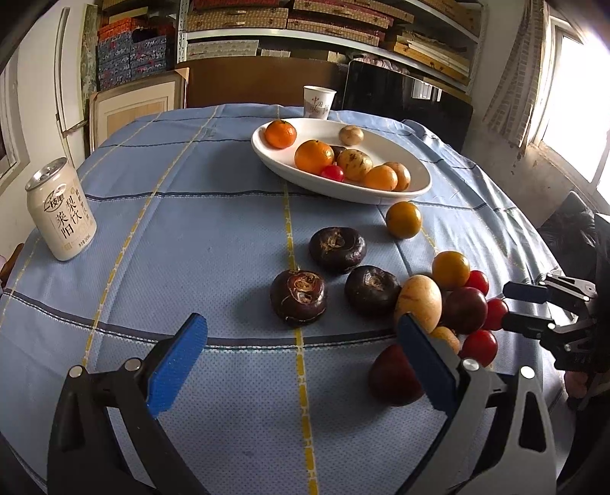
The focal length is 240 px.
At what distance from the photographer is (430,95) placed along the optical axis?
1.045m

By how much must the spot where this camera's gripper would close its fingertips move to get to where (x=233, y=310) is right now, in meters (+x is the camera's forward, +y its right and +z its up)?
(0.024, -0.047, -0.006)

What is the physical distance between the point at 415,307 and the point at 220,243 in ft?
0.527

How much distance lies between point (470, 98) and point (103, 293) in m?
2.056

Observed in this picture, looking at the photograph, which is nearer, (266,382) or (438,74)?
(266,382)

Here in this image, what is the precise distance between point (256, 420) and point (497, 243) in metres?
0.374

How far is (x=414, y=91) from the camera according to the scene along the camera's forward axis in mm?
1029

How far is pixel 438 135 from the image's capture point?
123.9 centimetres

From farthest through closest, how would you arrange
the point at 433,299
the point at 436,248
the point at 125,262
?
the point at 436,248 > the point at 125,262 > the point at 433,299

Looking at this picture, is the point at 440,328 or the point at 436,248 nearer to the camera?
the point at 440,328

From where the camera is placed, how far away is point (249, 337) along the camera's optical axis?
143mm

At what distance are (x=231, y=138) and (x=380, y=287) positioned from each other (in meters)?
0.344

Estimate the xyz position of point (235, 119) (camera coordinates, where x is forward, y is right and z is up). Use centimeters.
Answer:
(44.2, -14.4, 28.8)

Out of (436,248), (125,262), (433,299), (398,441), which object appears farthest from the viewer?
(436,248)

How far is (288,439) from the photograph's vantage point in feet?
0.325

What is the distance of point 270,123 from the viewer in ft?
0.984

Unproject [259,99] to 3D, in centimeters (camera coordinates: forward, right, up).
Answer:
(106.8, -23.2, 82.5)

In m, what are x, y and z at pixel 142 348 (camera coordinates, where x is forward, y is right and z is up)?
(0.121, -0.106, -0.065)

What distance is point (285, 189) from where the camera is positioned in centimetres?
26.1

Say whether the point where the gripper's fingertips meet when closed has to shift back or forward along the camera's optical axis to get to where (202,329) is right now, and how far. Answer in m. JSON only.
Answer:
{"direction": "back", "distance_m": 0.026}

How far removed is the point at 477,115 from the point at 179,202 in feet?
6.168

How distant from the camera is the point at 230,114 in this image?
0.469 m

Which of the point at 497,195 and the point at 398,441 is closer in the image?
the point at 398,441

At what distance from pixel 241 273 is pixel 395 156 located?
1.065 ft

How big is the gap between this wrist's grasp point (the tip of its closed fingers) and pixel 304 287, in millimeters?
24

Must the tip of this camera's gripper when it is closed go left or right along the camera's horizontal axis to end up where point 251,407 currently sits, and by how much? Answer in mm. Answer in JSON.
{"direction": "left", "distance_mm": 28}

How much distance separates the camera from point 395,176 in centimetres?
23.8
